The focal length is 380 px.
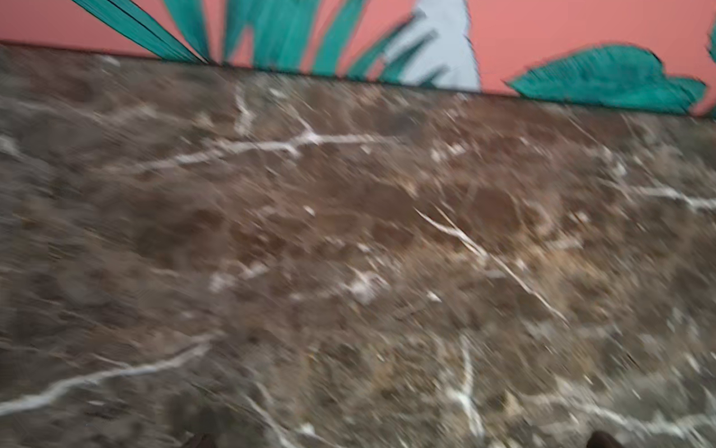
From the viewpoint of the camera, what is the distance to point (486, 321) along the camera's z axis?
32.4 centimetres

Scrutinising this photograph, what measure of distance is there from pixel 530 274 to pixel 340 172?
21.2cm

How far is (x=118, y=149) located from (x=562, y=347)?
43.5cm

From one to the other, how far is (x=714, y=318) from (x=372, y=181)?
1.254ft

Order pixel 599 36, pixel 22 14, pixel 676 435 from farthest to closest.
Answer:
1. pixel 599 36
2. pixel 22 14
3. pixel 676 435

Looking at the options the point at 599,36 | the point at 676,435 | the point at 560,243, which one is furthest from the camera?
the point at 599,36

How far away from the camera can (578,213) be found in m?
0.402

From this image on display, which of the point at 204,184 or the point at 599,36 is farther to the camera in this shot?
the point at 599,36

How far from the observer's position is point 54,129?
371 millimetres

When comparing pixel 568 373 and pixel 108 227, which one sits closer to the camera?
pixel 568 373

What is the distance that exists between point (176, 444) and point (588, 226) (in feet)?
1.382

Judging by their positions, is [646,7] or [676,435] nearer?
[676,435]

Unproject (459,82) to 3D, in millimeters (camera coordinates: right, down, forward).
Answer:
(140, -180, 510)

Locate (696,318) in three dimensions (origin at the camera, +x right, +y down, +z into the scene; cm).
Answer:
(35.1, 9.1, 35.2)

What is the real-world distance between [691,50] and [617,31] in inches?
5.22

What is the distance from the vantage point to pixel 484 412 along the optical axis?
286mm

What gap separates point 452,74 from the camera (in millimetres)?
500

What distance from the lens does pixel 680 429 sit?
294 mm

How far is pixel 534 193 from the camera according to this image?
40.8 cm

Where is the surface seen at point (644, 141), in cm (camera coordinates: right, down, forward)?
(39.4, -10.6, 48.3)

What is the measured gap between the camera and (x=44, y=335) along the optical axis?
0.928 ft

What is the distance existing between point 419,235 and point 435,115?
16.2cm

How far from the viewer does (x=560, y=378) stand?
30.5 cm
